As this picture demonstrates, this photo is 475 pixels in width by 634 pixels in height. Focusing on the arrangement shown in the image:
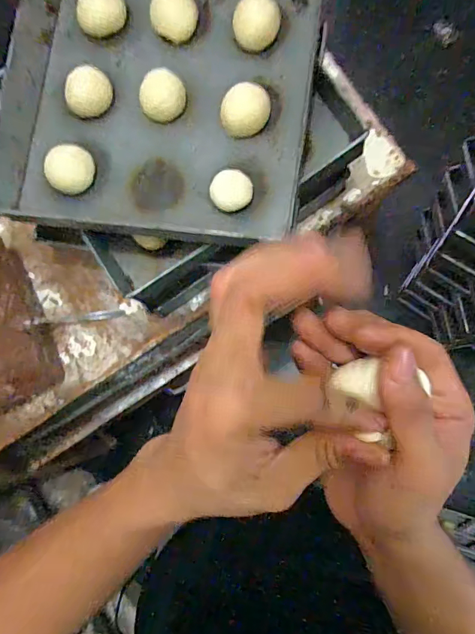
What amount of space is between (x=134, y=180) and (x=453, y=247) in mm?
744

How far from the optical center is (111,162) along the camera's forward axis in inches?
24.78

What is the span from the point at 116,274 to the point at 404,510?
0.553 metres

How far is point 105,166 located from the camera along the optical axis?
635 millimetres

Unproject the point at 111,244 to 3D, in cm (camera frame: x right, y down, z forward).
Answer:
(-18.3, -10.4, 64.0)

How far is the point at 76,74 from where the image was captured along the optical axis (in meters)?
0.622

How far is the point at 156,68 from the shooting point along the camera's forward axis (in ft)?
1.965

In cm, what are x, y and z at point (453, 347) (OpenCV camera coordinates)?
(65.5, 9.3, 118.7)

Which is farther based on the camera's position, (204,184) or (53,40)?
(53,40)

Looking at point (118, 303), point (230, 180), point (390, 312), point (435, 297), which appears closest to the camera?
point (230, 180)

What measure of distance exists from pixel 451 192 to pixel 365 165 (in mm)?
416

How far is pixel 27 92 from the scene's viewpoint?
641 mm

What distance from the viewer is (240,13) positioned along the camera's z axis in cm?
59.9

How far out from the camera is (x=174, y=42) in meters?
0.626

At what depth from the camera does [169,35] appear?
0.623 metres

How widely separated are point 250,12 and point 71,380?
64.6cm

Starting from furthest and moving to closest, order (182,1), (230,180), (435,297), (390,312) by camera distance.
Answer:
(390,312) > (435,297) > (182,1) > (230,180)

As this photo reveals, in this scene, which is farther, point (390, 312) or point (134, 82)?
point (390, 312)

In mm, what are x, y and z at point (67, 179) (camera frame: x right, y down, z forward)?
(-227, -183, 599)

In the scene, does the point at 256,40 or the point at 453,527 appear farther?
the point at 453,527

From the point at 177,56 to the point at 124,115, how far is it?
115mm

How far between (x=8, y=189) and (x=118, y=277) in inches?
7.07

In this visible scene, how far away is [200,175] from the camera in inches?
23.79
